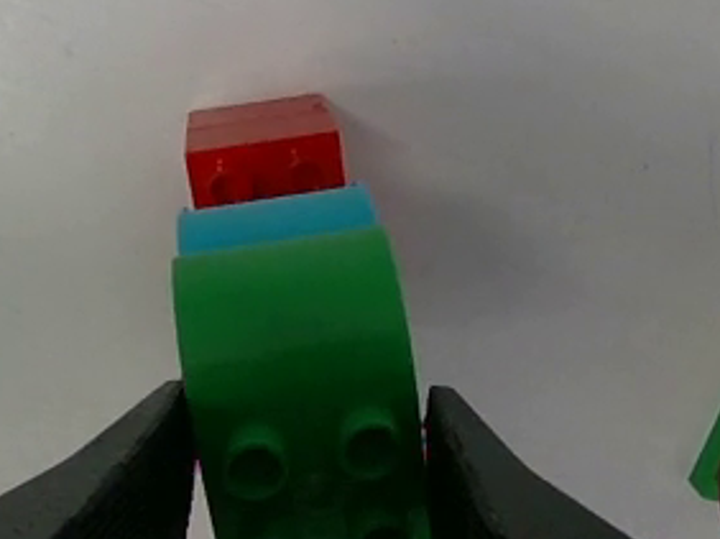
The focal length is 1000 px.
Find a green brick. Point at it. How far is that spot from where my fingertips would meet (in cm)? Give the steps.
Where the fingertips would meet: at (306, 401), depth ≈ 14.9 cm
Green brick: at (294, 346), depth ≈ 13.4 cm
Forward = object depth - fingertip depth = 13.4 - 14.9 = -1.5 cm
Right of the fingertips ≈ -0.1 cm
Down from the fingertips ≈ -0.9 cm
Straight-line distance = √(forward² + right² + down²) = √((-1.5)² + (-0.1)² + (-0.9)²) = 1.8 cm
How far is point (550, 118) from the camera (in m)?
0.244
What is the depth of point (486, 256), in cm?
25.6
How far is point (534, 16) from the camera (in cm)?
23.5
